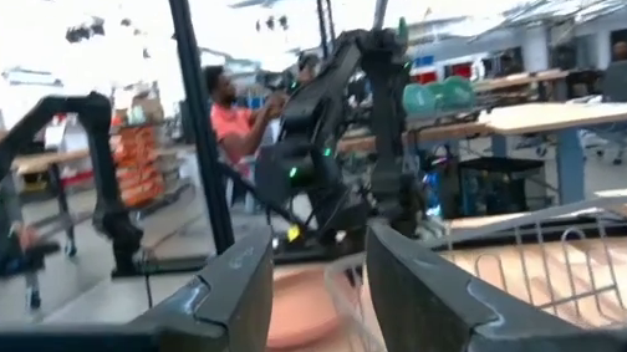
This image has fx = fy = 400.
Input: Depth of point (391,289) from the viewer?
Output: It's 9.2 cm away.
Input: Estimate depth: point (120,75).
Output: Point (120,75) sits about 422.4 cm away.
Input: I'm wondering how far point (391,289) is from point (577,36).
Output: Somewhere around 532.8 cm.
